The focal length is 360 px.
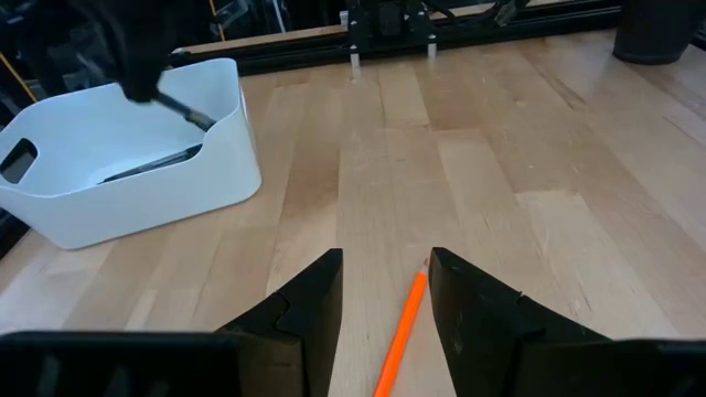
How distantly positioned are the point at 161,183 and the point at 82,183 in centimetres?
14.7

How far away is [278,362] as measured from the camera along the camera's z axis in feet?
0.141

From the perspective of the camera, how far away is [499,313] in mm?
66

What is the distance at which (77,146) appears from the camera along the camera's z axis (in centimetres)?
34.8

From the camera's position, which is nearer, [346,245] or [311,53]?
[346,245]

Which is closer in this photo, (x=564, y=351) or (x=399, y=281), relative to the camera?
(x=564, y=351)

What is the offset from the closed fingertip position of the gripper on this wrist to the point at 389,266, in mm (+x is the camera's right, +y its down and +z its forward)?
(13, 25, 136)

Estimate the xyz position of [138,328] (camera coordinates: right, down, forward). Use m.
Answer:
(-0.144, 0.083, 0.234)

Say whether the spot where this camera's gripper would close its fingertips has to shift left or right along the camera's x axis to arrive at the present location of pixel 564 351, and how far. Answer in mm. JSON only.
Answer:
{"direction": "right", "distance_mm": 19}

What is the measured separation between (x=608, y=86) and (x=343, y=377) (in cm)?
39.8

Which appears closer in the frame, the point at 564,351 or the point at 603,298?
the point at 564,351

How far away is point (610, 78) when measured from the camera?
1.276 ft

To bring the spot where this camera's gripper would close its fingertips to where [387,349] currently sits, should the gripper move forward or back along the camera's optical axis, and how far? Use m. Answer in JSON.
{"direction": "forward", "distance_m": 0.094}

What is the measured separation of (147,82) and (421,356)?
26.6 centimetres

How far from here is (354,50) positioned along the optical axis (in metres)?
0.489

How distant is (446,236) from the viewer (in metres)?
0.258

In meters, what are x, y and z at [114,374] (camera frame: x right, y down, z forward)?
(-0.024, 0.017, 0.035)

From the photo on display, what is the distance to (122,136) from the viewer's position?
1.194 feet

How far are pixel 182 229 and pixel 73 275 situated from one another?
8.6 cm

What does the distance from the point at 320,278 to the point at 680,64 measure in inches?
20.09

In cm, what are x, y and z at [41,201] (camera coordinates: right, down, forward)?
(-22.9, -0.1, 25.7)

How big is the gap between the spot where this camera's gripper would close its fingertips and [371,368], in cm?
11.3

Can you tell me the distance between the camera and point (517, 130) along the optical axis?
1.118 ft

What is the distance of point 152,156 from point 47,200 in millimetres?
133

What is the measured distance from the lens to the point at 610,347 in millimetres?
42

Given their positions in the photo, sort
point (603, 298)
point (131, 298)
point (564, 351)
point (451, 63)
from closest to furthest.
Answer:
point (564, 351), point (603, 298), point (131, 298), point (451, 63)

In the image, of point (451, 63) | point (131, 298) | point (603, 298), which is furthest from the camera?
point (451, 63)
